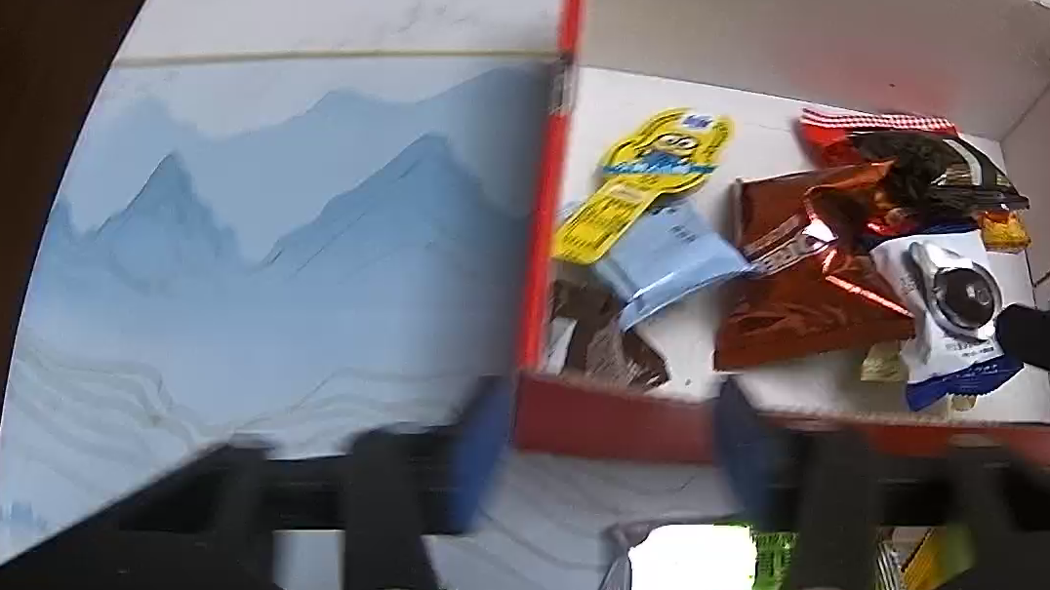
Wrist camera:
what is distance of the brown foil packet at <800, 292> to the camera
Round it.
0.28 m

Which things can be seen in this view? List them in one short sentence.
There is a red-edged box holding several wrapped packets, a printed surface beside it, and dark gripper jaws in front.

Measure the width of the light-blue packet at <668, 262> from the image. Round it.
0.05 m

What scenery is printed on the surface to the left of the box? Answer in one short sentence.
It shows misty blue mountains.

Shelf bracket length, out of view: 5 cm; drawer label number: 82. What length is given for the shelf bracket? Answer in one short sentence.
The shelf bracket's length is given as 5 cm.

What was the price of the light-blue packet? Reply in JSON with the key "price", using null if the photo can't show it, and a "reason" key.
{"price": null, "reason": "The photo doesn't show what the packet cost."}

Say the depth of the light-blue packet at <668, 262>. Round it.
0.28 m

